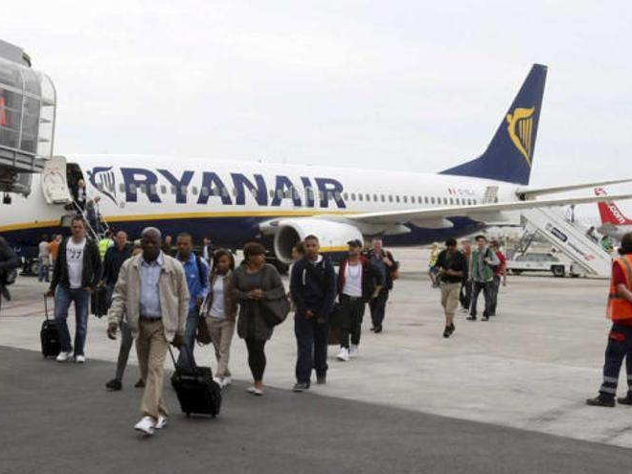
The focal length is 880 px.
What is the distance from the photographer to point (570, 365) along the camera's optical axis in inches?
423

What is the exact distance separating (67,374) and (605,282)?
27.8 metres

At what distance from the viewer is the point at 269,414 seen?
7.39 metres

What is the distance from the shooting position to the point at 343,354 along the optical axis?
10802 millimetres

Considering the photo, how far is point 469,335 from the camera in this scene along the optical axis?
13.8 metres

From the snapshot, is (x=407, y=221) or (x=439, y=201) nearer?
(x=407, y=221)

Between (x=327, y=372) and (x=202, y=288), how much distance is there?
1.66 meters

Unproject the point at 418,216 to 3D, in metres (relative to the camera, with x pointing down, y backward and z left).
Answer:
(-0.61, -26.90, -3.12)

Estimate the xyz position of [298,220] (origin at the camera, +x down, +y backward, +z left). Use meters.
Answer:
(-0.46, -24.79, 0.50)

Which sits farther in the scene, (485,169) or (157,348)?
(485,169)

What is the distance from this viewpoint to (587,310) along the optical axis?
742 inches

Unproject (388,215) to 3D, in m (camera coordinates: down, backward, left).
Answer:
(-0.64, -27.00, -2.20)

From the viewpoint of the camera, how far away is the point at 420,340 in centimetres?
1299

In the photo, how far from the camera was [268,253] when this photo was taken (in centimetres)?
2841

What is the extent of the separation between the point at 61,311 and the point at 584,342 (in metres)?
7.56

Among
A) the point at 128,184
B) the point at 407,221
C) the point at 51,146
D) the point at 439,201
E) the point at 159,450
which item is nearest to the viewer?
the point at 159,450

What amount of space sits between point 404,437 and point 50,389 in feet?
11.6

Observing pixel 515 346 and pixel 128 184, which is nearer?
pixel 515 346

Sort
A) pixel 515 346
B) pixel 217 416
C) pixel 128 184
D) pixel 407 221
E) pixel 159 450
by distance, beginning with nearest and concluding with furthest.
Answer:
pixel 159 450 → pixel 217 416 → pixel 515 346 → pixel 128 184 → pixel 407 221

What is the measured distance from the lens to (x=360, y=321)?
11.5 meters

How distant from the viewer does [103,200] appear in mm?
21941

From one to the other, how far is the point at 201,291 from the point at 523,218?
2413 centimetres

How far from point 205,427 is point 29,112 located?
10698 millimetres
